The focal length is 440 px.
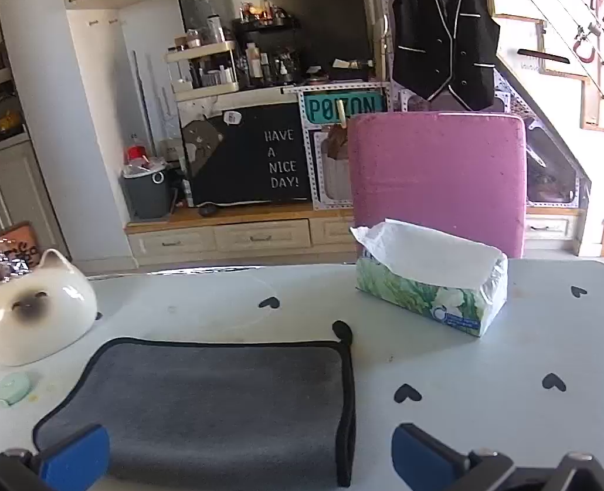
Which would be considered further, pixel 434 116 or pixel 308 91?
pixel 308 91

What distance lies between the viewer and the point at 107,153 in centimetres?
206.7

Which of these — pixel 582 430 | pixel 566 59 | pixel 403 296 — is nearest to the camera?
pixel 582 430

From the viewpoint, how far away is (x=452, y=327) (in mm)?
462

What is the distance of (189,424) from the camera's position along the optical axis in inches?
14.24

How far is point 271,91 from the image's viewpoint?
1883 mm

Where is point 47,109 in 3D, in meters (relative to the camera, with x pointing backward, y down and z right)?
(-1.903, -0.758, -1.268)

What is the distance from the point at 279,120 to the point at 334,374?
5.566ft

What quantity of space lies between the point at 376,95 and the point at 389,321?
152.5 cm

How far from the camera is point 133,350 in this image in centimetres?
46.2

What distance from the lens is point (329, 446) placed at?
296mm

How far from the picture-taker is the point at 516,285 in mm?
524

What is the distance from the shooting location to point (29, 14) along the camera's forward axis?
5.420 feet

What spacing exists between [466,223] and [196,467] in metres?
1.613

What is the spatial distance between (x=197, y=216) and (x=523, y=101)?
1671 millimetres

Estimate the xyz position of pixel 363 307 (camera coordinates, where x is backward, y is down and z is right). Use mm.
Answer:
(-517, 73, 74)

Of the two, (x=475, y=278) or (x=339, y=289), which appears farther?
(x=339, y=289)

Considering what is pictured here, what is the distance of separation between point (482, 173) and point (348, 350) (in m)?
1.459

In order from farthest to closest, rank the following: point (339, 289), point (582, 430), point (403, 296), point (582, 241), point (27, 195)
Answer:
point (27, 195), point (582, 241), point (339, 289), point (403, 296), point (582, 430)

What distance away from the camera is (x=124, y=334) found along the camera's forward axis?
1.685 feet

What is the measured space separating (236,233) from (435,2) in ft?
4.668

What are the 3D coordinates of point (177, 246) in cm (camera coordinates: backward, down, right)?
(-219.2, -0.3, -63.6)

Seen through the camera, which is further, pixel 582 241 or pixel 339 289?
pixel 582 241
